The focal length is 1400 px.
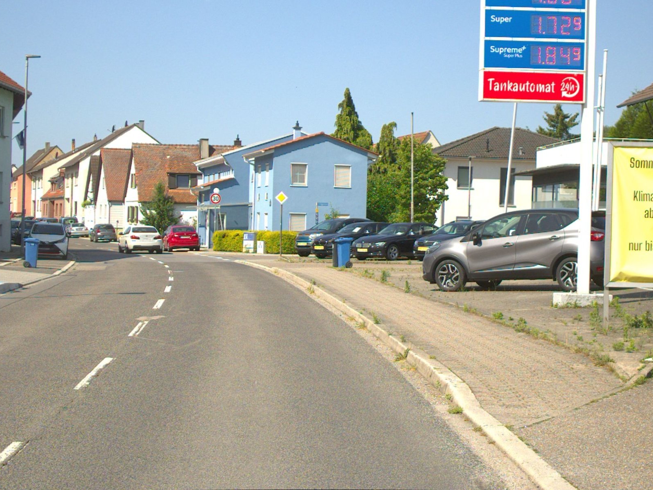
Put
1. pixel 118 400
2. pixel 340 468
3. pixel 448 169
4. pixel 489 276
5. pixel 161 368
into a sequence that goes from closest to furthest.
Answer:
pixel 340 468
pixel 118 400
pixel 161 368
pixel 489 276
pixel 448 169

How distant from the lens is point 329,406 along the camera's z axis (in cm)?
1153

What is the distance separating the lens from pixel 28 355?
15481mm

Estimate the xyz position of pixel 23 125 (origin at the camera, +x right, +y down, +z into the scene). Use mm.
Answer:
(-13602, -5336, 62494)

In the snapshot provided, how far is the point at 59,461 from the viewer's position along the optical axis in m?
8.75

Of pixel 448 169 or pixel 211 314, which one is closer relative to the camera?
pixel 211 314

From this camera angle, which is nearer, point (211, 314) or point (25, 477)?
point (25, 477)

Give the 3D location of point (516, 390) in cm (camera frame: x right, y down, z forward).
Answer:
(162, 124, 1197)

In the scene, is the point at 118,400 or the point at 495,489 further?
the point at 118,400

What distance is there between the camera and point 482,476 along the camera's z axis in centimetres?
850

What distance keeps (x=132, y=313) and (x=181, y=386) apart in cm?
984

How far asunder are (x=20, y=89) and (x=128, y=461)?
54836mm

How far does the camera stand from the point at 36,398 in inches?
464

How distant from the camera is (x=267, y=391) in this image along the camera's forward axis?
40.6 feet

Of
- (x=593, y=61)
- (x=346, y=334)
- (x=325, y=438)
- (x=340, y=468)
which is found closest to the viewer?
(x=340, y=468)

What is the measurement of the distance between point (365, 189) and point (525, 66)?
189 ft

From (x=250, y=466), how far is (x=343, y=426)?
1.88 metres

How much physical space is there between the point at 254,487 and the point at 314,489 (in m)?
0.37

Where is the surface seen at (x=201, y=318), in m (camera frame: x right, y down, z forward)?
(-1.94, 1.13, 21.54)

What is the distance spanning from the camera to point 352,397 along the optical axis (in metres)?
12.1

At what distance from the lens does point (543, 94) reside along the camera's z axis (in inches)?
846

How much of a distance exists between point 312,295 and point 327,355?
12334 millimetres

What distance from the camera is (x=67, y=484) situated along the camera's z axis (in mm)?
8015
